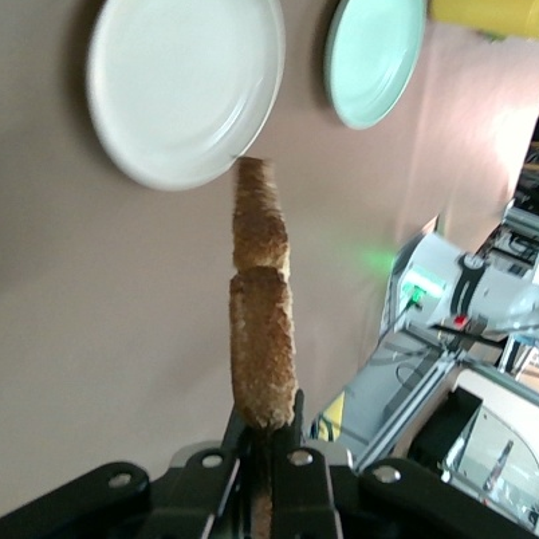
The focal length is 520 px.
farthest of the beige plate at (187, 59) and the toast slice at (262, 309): The beige plate
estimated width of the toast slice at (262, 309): 0.7 in
